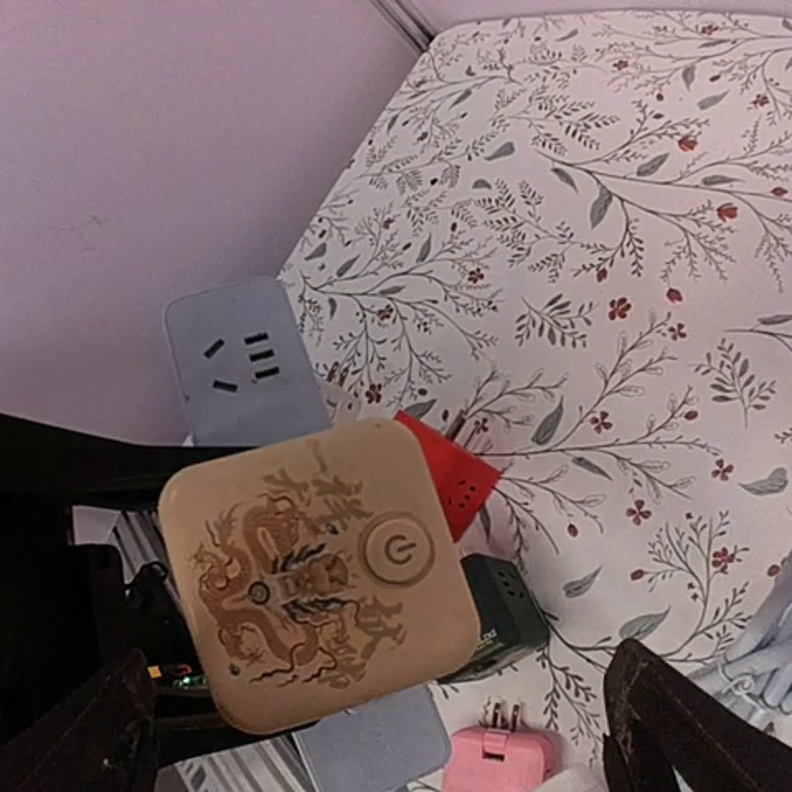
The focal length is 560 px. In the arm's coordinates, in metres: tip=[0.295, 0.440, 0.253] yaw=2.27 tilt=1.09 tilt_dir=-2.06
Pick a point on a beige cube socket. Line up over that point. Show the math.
Beige cube socket: at (324, 589)
Spot straight below the gripper: (398, 683)
Error right in the picture ~ -0.008 m
Error up in the picture ~ 0.018 m
Picture right, in the arm's axes = (cos(yaw), sin(yaw)) = (cos(2.27), sin(2.27)) = (-0.644, 0.765)
Picture up, in the arm's axes = (-sin(yaw), cos(yaw)) = (-0.765, -0.644)
Move = error right * picture right + error up * picture up = -0.008 * (-0.644, 0.765) + 0.018 * (-0.765, -0.644) = (-0.009, -0.018) m
Target = tip + move = (0.295, 0.440) + (-0.009, -0.018) = (0.286, 0.422) m
Length of the move = sqrt((-0.009)**2 + (-0.018)**2) = 0.02012 m
Lined up before moving (within 0.02 m)? 0.02012 >= 0.02, so no
